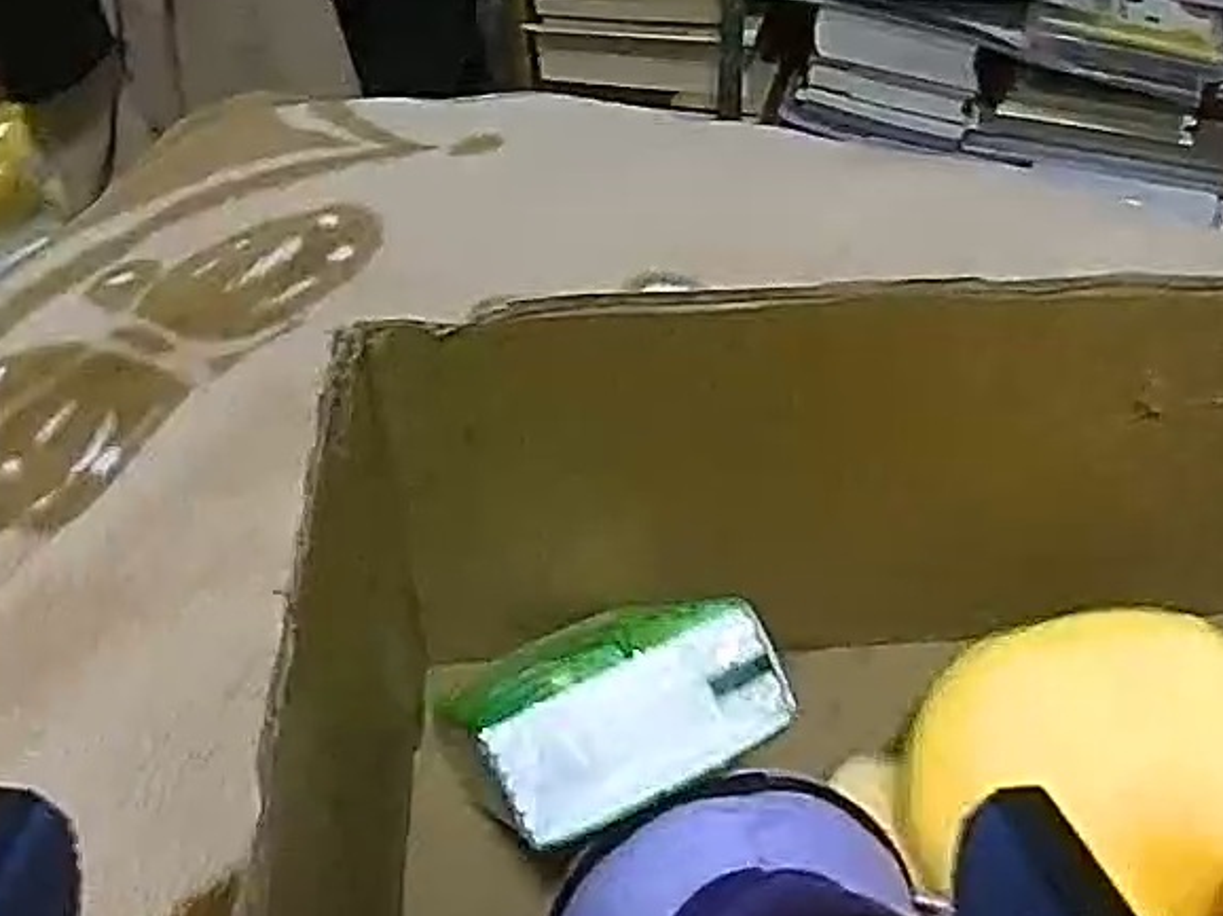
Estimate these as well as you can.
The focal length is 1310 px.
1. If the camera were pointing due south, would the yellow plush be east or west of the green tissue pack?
west
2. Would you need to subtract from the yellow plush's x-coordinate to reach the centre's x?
yes
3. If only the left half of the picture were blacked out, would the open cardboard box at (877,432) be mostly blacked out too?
no
